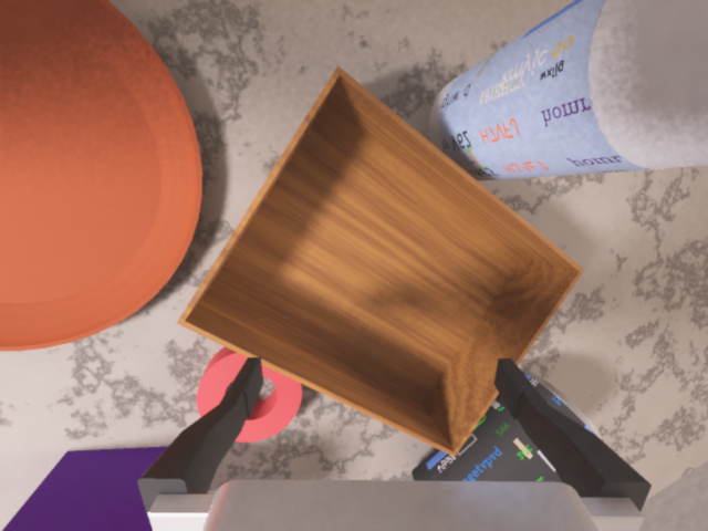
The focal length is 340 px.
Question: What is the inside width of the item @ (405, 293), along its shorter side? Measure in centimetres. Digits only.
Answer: 13

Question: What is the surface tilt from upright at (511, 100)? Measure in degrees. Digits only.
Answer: 0

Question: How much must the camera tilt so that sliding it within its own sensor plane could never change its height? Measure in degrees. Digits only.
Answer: 17

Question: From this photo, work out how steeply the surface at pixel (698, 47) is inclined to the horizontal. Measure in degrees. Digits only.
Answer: 62

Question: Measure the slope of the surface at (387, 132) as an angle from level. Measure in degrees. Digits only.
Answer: 90

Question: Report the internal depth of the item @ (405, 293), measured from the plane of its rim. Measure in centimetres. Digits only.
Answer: 5

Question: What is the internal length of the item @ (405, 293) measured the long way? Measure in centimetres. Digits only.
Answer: 17

